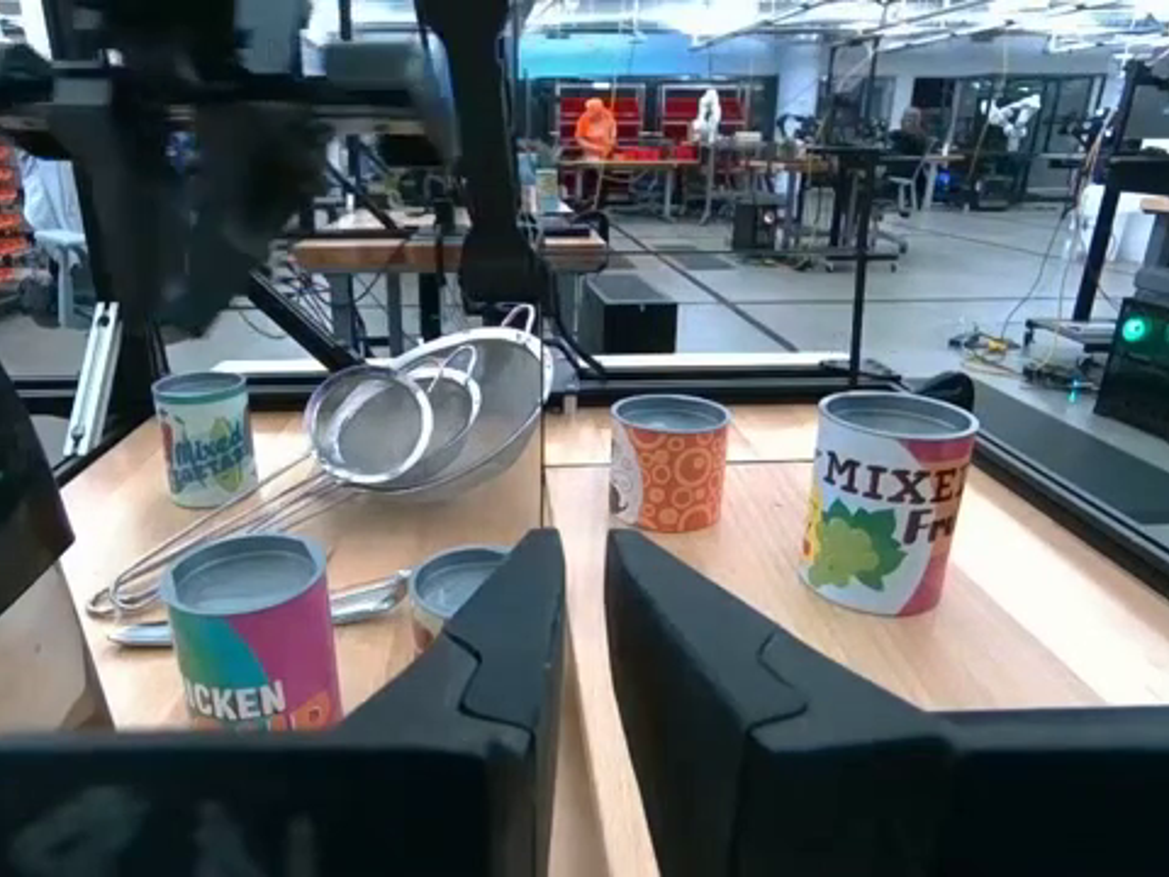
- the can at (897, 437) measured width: 62 millimetres
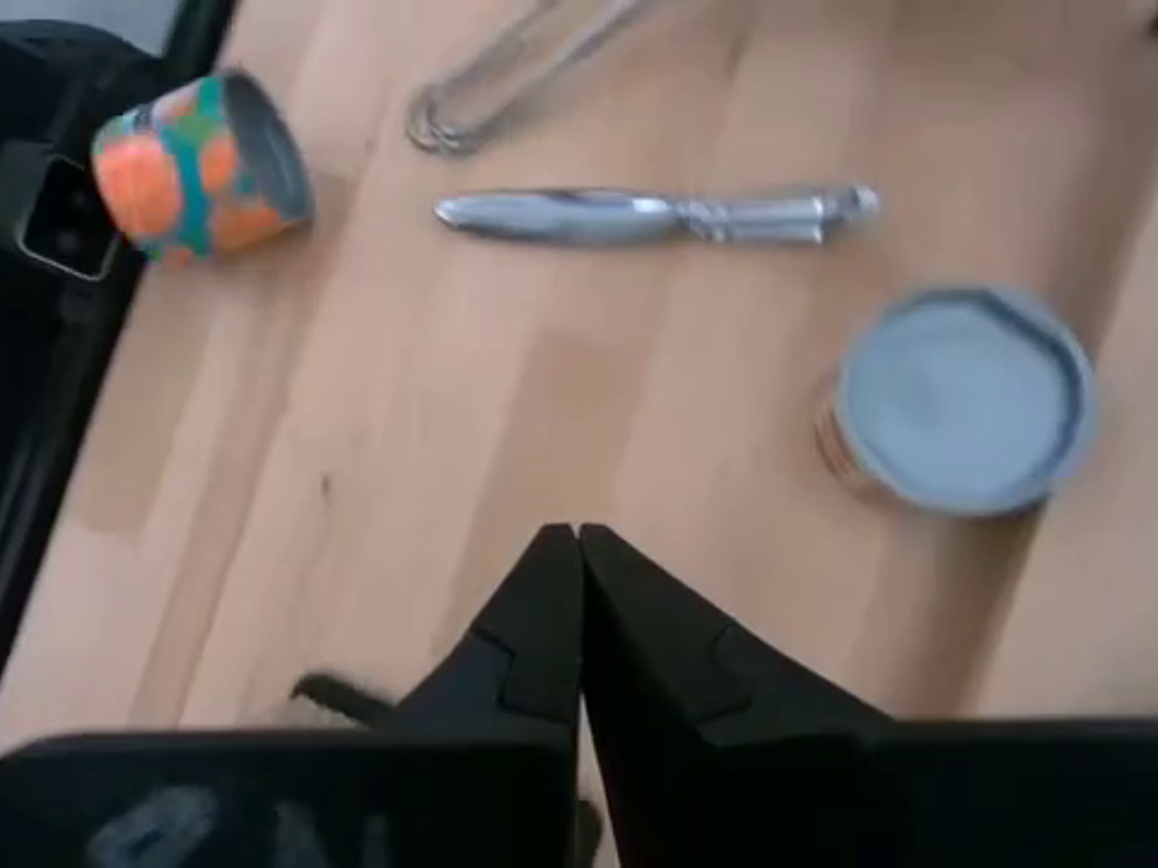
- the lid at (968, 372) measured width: 63 millimetres
